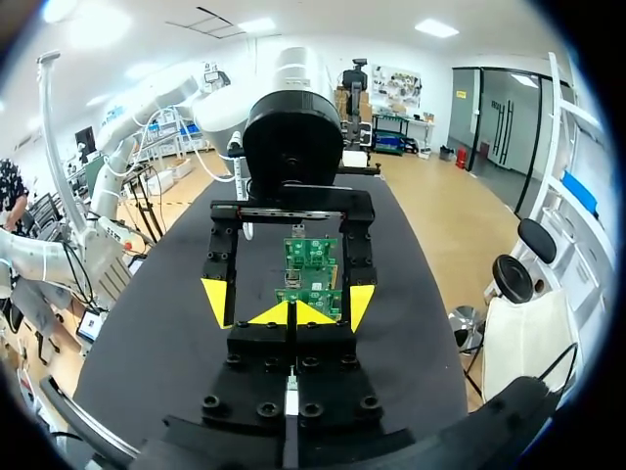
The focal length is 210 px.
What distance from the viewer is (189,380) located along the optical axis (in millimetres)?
212

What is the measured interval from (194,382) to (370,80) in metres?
4.34

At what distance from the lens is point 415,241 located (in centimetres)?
44.8

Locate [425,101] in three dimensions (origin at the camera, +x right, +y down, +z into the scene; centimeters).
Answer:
(257.4, -261.3, 305.5)

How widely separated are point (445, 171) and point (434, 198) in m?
1.29

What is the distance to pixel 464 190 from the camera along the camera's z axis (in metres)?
2.31

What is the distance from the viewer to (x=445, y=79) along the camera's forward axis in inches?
104.92

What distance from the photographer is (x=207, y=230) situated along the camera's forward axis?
51.6cm

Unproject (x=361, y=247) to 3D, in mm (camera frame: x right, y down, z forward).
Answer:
(47, 14, 155)

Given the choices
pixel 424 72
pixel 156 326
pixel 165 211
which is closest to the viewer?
pixel 156 326

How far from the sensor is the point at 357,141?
87.20 inches

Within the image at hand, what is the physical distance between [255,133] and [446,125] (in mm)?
5023

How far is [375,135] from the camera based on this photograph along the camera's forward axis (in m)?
3.27

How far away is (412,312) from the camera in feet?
0.98

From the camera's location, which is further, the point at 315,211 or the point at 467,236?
the point at 467,236

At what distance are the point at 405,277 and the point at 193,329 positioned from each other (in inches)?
15.96

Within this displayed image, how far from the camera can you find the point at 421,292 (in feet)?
1.09

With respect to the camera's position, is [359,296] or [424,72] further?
[424,72]

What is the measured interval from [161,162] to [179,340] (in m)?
4.16

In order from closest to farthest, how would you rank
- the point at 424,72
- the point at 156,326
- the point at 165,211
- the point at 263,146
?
the point at 263,146 < the point at 156,326 < the point at 165,211 < the point at 424,72

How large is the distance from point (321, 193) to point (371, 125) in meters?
3.52

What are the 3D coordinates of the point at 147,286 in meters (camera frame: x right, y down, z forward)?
(-0.343, 0.130, 0.357)

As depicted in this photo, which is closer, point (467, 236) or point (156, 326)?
point (156, 326)
